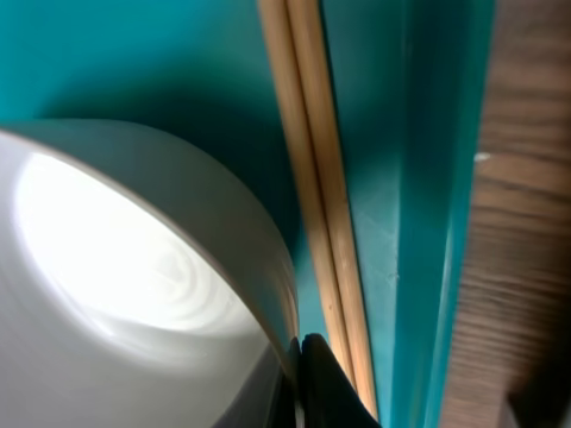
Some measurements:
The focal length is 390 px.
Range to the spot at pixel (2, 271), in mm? roughly 121 millimetres
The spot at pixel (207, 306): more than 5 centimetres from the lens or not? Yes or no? yes
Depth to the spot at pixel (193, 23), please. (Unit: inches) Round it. roughly 4 inches
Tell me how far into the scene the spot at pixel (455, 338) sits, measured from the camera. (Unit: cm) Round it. roughly 13 centimetres
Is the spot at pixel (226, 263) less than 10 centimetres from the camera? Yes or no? yes
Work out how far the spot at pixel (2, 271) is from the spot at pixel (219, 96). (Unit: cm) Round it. roughly 9 centimetres
